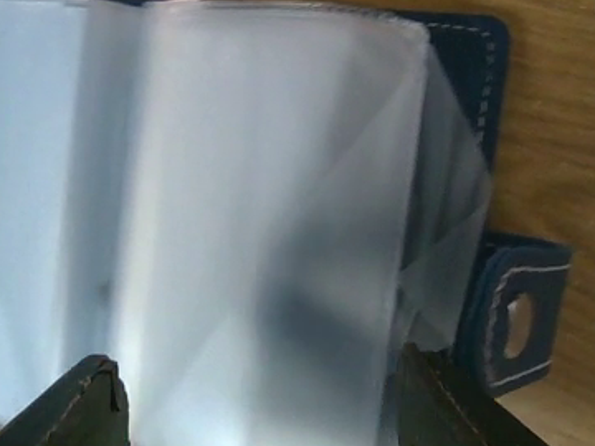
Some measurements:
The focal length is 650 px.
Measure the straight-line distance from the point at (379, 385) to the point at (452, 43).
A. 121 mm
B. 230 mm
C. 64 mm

C

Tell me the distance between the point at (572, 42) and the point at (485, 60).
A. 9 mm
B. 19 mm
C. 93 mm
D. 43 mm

B

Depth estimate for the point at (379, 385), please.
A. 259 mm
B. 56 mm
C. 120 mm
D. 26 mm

C

